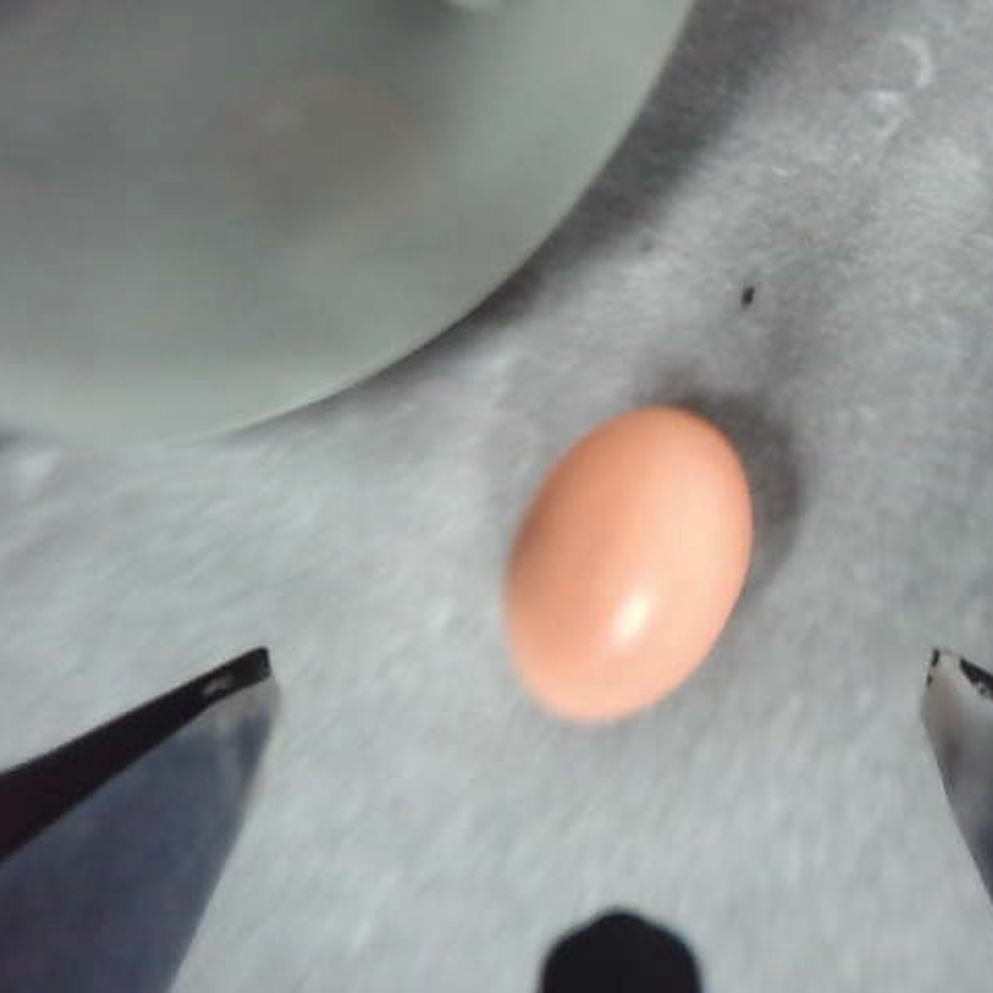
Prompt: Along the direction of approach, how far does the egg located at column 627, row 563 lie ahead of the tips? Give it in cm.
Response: 3.2 cm

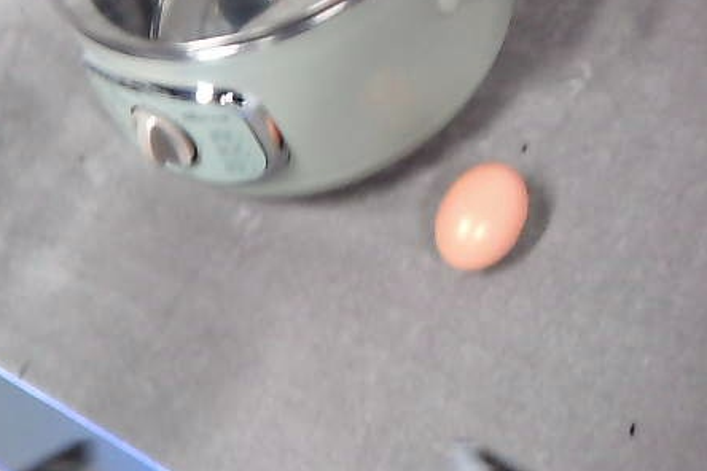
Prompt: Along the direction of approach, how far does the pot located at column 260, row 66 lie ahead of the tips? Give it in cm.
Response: 22.7 cm

